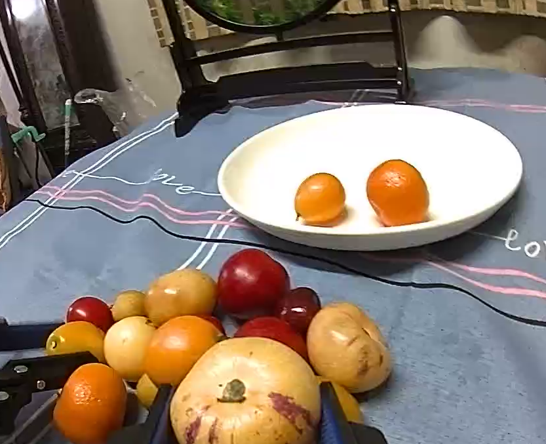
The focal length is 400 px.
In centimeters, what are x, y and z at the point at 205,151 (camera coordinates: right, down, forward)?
(-8.2, -8.9, 49.3)

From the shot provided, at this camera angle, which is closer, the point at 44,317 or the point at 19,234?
the point at 44,317

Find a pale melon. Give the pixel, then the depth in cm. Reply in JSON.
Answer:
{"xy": [244, 408], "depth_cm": 9.1}

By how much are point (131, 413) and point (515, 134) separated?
430 millimetres

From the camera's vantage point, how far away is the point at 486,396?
152 mm

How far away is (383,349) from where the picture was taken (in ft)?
0.56

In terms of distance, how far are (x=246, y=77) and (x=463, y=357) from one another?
546 millimetres

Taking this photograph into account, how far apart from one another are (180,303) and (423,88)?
19.91 inches

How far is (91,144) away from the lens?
1605 mm

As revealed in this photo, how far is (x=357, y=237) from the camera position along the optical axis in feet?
0.75

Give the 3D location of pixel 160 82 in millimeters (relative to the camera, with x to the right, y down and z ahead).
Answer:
(-449, -590, 1562)

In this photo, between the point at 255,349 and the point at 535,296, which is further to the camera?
the point at 535,296

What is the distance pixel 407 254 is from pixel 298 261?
0.243 ft

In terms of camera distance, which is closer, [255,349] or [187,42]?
[255,349]

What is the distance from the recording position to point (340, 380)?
6.32 inches

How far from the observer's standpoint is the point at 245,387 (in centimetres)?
9.5

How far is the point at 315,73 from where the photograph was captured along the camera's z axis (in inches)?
22.20

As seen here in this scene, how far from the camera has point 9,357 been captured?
23.9 cm
